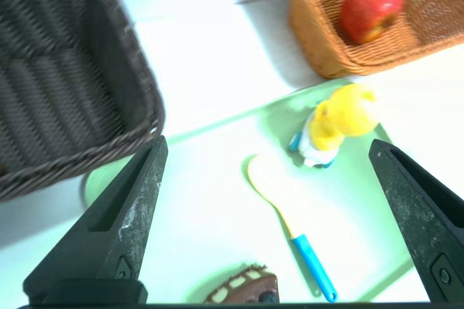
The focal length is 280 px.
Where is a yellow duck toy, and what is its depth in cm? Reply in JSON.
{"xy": [343, 117], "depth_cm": 27.3}
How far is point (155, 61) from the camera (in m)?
0.361
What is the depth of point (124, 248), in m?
0.077
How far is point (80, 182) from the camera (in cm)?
28.7
